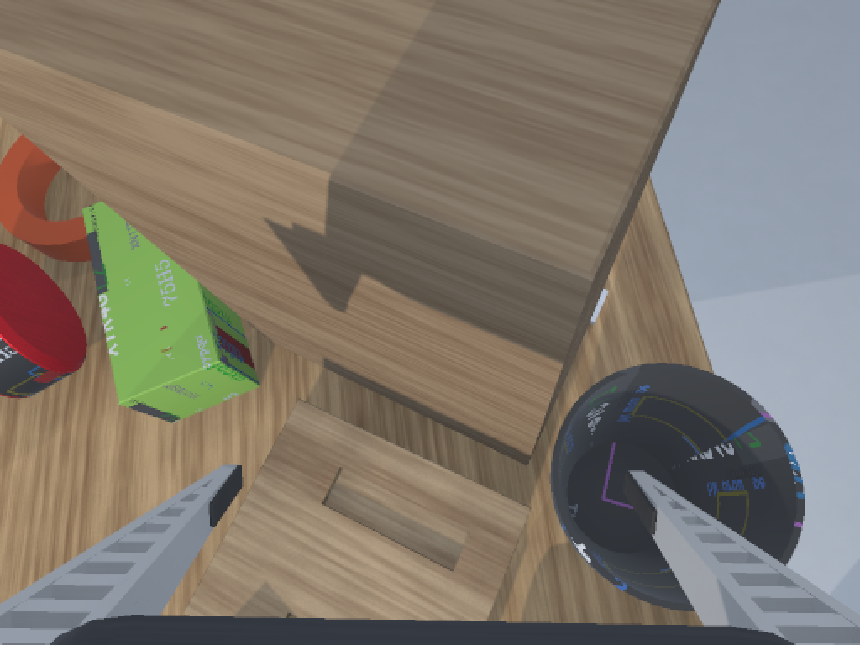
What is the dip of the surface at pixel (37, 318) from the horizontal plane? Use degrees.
90
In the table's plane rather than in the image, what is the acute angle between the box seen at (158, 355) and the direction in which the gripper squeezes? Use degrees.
67
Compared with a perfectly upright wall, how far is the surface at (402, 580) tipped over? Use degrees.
90
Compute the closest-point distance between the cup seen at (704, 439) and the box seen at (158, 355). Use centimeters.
16
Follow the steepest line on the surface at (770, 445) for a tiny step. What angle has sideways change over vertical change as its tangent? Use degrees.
2
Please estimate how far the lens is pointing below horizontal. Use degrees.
69
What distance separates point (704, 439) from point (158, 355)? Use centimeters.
26
